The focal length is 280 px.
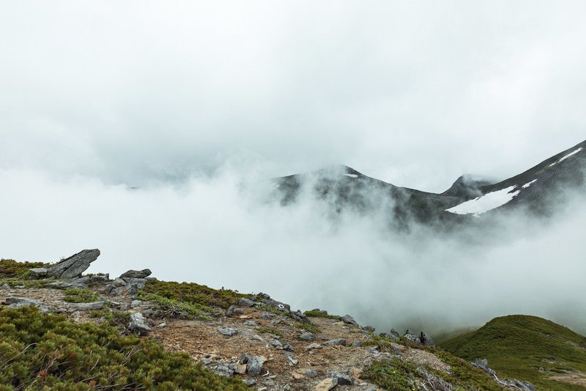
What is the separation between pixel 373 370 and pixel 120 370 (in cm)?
1290

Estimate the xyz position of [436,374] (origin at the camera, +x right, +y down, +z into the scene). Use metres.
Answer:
(9.28, 11.58, 18.28)

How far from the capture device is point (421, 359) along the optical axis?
71.3 feet

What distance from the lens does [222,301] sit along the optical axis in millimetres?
28047

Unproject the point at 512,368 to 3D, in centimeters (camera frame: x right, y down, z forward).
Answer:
(5487, 4324, 7056)

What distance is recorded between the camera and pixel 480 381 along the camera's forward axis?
64.7 ft

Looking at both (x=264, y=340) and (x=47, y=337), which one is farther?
(x=264, y=340)

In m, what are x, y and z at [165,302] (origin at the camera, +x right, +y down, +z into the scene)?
(-10.02, 8.38, 22.11)

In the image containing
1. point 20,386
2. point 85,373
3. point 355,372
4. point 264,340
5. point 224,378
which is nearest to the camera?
point 20,386

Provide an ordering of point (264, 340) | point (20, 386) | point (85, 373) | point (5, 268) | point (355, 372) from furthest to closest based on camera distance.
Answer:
1. point (5, 268)
2. point (264, 340)
3. point (355, 372)
4. point (85, 373)
5. point (20, 386)

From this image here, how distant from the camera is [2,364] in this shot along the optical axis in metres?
7.39

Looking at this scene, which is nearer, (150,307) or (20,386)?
(20,386)

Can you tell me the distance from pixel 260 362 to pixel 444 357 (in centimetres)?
1790

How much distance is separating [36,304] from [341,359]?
1872 centimetres

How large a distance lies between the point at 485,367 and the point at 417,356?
1526cm

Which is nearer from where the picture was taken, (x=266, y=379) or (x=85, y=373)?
(x=85, y=373)

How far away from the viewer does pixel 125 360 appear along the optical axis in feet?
33.3

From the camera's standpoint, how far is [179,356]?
1198 centimetres

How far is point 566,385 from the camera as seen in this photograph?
5353cm

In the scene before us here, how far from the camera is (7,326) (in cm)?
930

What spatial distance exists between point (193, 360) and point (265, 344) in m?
5.73

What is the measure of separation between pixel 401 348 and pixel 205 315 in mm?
16482

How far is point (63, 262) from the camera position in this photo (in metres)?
30.5
